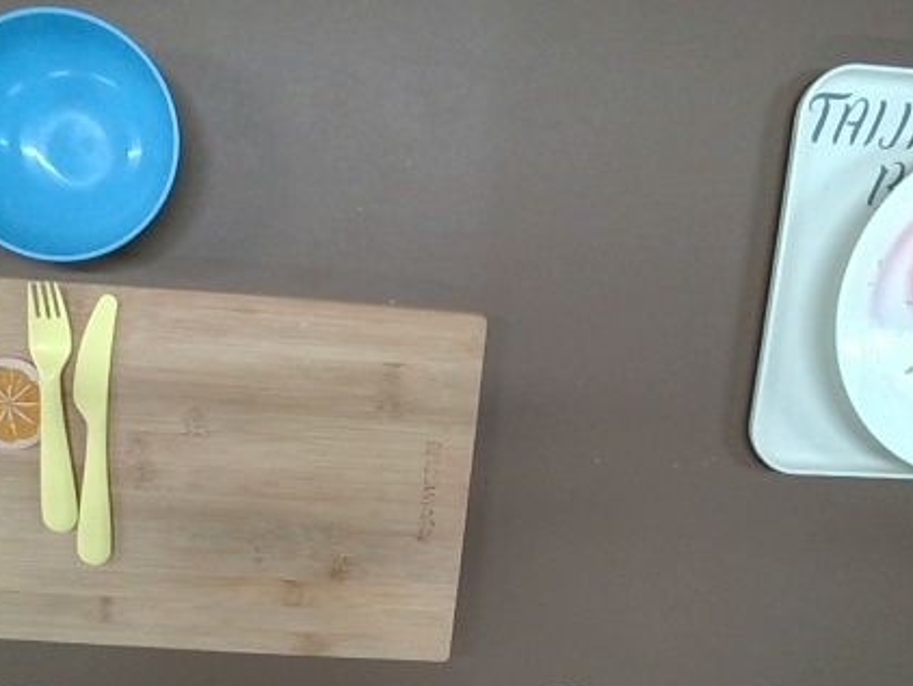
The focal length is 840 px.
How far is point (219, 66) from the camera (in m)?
0.506
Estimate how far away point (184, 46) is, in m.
0.503
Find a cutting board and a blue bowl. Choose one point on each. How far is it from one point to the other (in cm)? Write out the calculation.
Cutting board: pixel (293, 433), depth: about 53.8 cm
Blue bowl: pixel (53, 111), depth: about 49.1 cm
Gap across the image: about 23.7 cm
Depth gap = 53.8 - 49.1 = 4.7 cm
Distance = sqrt(gap across the image^2 + depth gap^2) = sqrt(23.7^2 + 4.7^2) = 24.2 cm
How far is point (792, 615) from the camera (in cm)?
59.6
